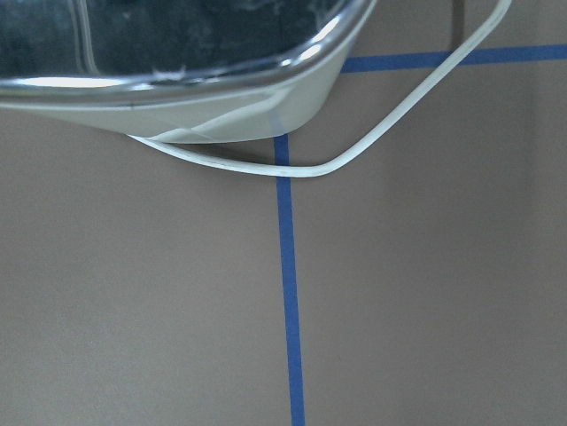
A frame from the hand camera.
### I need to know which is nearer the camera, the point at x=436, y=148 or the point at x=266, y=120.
The point at x=266, y=120.

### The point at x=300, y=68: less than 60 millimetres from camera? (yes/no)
No.

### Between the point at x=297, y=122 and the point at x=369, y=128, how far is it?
64 millimetres.

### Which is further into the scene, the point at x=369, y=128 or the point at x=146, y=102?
The point at x=369, y=128.

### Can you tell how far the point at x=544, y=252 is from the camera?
297 millimetres.

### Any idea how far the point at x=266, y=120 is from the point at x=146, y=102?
83 millimetres.

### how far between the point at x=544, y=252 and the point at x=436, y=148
110 millimetres.

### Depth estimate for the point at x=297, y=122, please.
250 millimetres.

